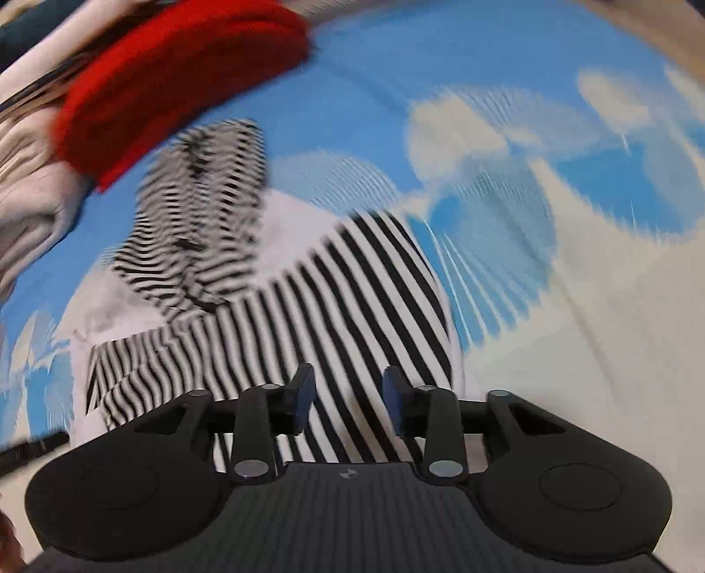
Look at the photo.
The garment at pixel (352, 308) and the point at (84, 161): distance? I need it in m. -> 0.681 m
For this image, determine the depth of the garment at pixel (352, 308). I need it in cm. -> 27.0 cm
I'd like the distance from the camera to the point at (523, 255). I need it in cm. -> 24.8 cm
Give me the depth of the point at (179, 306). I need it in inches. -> 12.8 in
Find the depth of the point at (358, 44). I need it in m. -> 0.525 m
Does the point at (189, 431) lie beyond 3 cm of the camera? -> yep
